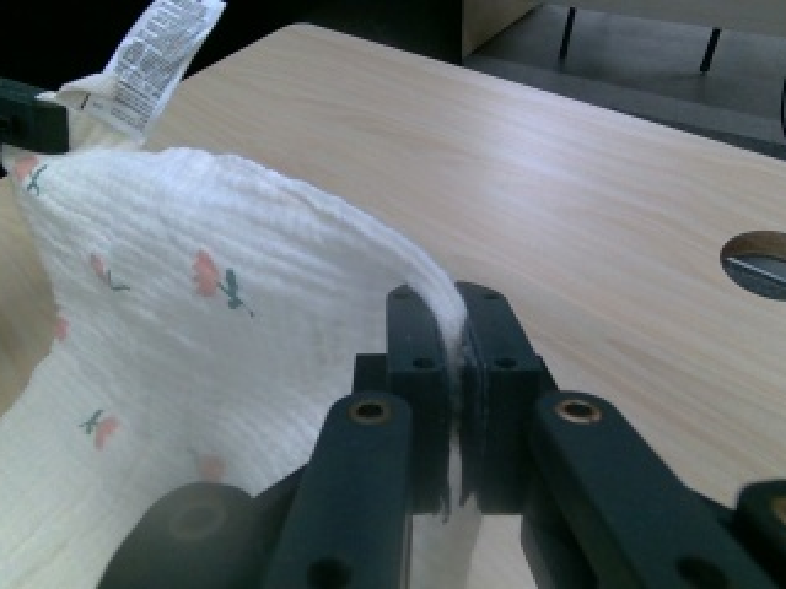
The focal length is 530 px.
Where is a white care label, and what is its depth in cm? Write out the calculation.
Location: (165, 38)
Edges: (126, 40), (180, 73)
Size in the image = √((180 − 126)² + (73 − 40)²) = 63 px
Physical size ≈ 2.7 cm
Distance = focal length × physical size ÷ size in the image = 530 × 2.7 ÷ 63 = 22.7 cm
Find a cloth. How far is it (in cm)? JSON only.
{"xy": [224, 273], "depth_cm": 17.0}
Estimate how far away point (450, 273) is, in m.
0.305
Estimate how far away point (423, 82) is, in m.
0.459
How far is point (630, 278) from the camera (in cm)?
27.9
